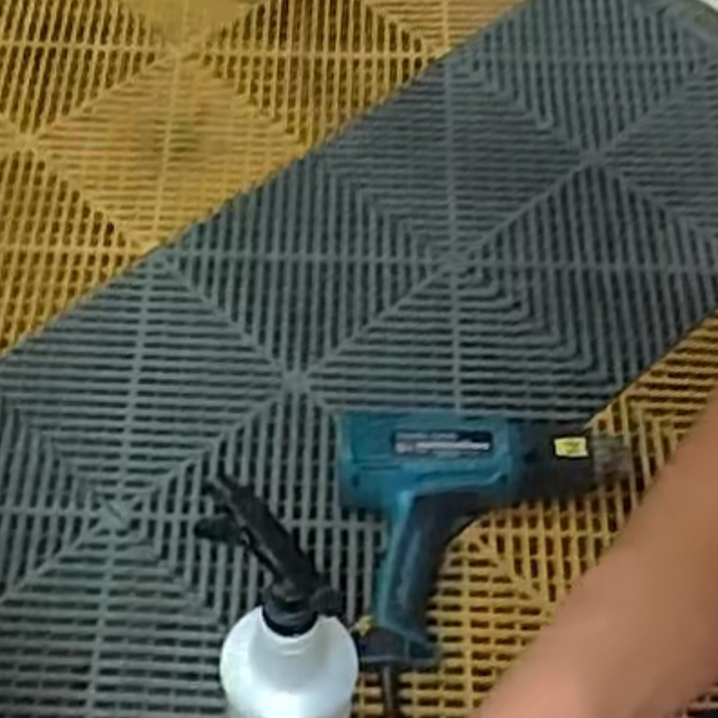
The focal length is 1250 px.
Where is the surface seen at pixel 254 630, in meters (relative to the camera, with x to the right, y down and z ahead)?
(-0.063, 0.164, 0.745)

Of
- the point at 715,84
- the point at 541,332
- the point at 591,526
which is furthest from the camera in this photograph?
the point at 715,84

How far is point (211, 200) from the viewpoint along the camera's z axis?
1.223 m

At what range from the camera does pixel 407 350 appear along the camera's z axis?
3.598ft

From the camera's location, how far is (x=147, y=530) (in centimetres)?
98.9

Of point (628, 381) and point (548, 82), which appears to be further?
point (548, 82)

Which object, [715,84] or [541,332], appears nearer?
[541,332]

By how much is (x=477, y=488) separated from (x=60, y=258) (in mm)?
462

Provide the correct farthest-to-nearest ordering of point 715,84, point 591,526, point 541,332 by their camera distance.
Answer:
point 715,84, point 541,332, point 591,526

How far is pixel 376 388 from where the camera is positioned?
3.499ft

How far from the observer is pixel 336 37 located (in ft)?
4.372

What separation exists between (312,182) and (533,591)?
455 millimetres

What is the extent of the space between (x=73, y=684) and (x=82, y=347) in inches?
12.32

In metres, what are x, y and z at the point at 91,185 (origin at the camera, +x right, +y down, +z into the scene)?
(-0.261, -0.169, 1.215)

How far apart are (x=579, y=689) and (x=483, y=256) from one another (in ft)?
2.609

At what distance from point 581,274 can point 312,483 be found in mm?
330

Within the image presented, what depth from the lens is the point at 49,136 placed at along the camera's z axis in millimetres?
1254

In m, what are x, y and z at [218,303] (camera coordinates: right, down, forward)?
(-0.127, -0.050, 1.130)

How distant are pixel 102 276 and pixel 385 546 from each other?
14.94 inches

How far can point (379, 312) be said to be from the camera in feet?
3.682

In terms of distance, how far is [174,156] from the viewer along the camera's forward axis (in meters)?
1.243

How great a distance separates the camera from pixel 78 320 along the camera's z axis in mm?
1112

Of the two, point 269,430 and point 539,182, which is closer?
point 269,430
